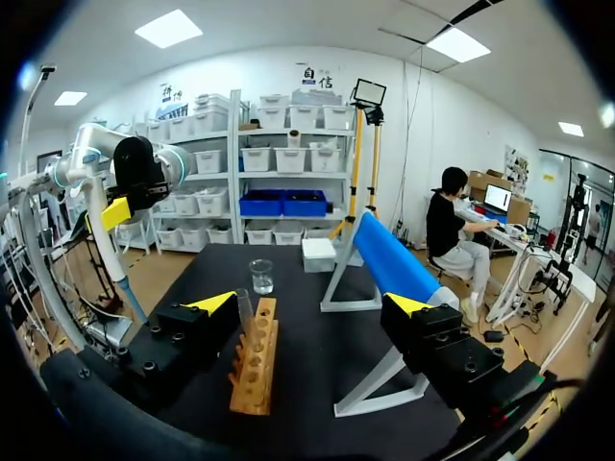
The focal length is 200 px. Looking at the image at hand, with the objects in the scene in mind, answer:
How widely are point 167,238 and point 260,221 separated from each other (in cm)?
119.3

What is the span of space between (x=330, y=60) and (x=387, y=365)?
280.2 cm

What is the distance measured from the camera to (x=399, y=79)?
1995mm

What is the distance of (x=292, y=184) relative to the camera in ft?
8.056

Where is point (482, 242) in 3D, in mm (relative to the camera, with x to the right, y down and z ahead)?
(2559, 272, 2220)

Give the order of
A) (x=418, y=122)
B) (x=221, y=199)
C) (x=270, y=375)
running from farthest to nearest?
(x=418, y=122) > (x=221, y=199) > (x=270, y=375)

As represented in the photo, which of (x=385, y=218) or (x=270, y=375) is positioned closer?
(x=270, y=375)

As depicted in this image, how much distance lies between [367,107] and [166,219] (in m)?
2.739

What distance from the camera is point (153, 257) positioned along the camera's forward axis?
6.501ft

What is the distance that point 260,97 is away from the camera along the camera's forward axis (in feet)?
5.500

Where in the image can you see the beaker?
(261, 275)

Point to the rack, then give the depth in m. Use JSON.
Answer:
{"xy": [255, 359], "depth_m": 0.262}

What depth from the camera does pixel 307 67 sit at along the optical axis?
1933 millimetres

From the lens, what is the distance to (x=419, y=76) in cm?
196.3

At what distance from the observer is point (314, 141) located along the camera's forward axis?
6.740ft

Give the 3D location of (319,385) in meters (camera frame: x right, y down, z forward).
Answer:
(0.015, 0.298, 0.287)

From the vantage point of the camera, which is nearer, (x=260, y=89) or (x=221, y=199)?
(x=221, y=199)

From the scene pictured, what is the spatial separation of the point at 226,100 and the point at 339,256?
203.7cm

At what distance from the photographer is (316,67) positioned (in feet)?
6.360

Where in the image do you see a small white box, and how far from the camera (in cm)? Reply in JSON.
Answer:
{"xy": [320, 254], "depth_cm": 65.9}

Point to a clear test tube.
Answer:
(243, 312)
